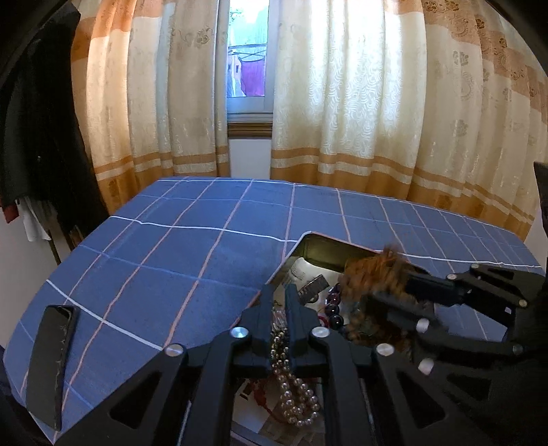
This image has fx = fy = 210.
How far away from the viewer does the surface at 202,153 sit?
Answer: The camera is 65.3 cm from the surface at 202,153.
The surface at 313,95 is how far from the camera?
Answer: The camera is 59.7 cm from the surface at 313,95.
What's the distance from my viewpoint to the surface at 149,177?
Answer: Maybe 77.0 cm.
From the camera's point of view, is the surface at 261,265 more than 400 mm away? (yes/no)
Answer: no
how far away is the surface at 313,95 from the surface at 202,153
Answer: About 43.0 cm, straight-line.
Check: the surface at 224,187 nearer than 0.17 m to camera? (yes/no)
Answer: no
